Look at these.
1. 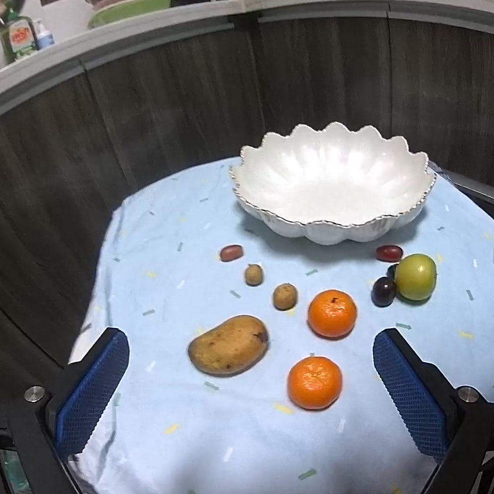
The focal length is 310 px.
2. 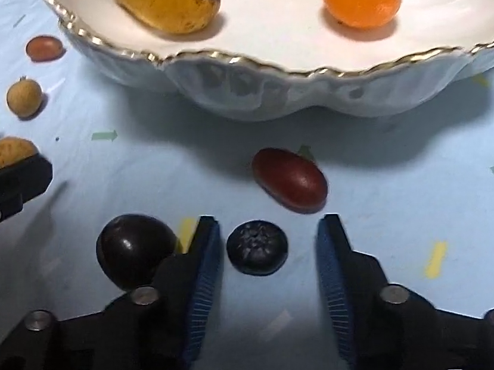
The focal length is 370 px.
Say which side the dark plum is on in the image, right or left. left
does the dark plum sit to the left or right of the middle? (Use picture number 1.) right
